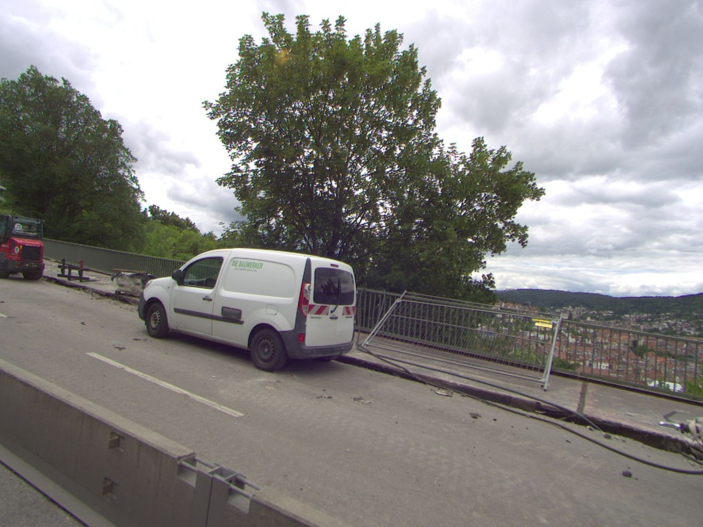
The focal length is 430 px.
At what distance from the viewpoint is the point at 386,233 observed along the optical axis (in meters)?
15.1

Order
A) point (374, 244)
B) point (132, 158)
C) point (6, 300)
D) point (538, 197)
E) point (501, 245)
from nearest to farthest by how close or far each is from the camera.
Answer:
point (6, 300) → point (538, 197) → point (501, 245) → point (374, 244) → point (132, 158)

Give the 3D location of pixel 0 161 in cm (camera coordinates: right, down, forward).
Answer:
(-2879, -808, 3468)

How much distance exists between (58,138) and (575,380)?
38249 mm

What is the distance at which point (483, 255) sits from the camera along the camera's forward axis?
55.2 feet

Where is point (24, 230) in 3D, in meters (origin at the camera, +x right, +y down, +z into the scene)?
(-10.72, -1.03, 13.85)

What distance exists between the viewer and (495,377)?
7.71 metres

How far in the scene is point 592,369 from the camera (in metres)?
8.39

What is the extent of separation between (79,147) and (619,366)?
1558 inches

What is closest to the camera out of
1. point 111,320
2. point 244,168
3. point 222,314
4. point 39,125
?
point 222,314

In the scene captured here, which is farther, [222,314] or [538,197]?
[538,197]

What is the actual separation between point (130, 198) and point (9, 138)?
9499 mm

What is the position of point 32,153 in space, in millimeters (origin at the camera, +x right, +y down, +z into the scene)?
(-23485, -7781, 31229)

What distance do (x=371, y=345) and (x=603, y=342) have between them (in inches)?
171

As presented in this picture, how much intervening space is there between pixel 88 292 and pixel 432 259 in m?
10.4

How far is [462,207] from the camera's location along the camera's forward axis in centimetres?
1270

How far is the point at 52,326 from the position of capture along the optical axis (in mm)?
7441

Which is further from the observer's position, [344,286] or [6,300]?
[6,300]

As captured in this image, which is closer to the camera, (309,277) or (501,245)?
(309,277)

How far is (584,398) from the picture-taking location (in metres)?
7.11

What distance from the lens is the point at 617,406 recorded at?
6.83 metres

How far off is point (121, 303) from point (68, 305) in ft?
5.07

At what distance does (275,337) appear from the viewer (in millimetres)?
6344
